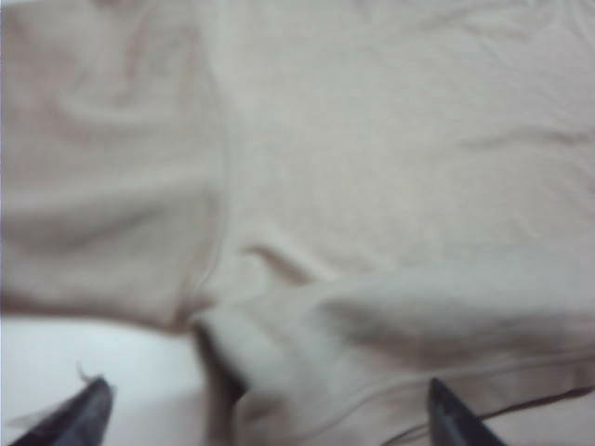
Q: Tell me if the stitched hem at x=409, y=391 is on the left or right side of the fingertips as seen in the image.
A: Right
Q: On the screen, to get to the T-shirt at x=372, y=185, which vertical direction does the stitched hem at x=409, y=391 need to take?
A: Up
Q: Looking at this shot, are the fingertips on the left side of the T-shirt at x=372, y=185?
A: Yes
